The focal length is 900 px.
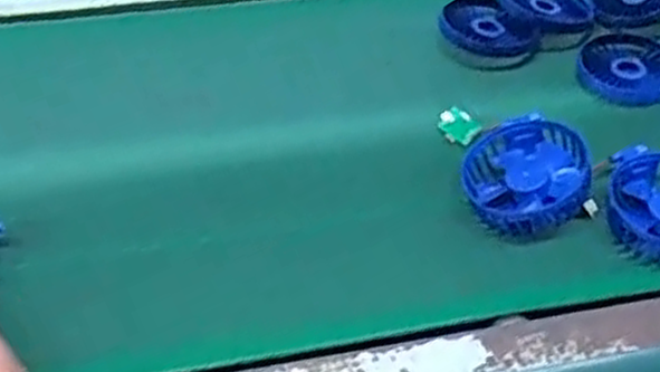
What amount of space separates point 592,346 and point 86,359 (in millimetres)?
356

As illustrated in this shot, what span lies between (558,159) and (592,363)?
153 millimetres

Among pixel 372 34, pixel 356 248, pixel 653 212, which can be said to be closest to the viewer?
pixel 653 212

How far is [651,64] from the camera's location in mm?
728

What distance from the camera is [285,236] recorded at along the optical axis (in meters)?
0.71

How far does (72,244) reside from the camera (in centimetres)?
70.6

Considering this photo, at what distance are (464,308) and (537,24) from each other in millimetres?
276

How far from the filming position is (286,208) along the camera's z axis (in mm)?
717

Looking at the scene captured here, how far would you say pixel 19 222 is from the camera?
0.71 metres

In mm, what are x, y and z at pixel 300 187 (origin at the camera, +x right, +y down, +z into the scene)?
(-22, 1, 722)

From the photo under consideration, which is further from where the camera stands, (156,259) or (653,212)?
(156,259)

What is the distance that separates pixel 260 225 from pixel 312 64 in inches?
5.88

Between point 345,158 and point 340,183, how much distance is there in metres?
0.02

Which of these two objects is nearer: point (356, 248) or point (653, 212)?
point (653, 212)

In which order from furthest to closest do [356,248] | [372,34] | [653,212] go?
[372,34] > [356,248] > [653,212]

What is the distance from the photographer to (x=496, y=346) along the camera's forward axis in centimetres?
53.7

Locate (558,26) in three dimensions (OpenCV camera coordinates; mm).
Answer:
(202, -141, 776)

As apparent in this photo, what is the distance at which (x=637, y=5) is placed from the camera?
0.78 m

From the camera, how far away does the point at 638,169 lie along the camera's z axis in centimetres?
62.5

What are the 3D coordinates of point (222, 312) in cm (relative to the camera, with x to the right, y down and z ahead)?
(-8.0, 9.6, 69.0)

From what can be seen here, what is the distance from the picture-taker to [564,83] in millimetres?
736

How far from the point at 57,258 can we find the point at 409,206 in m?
0.27
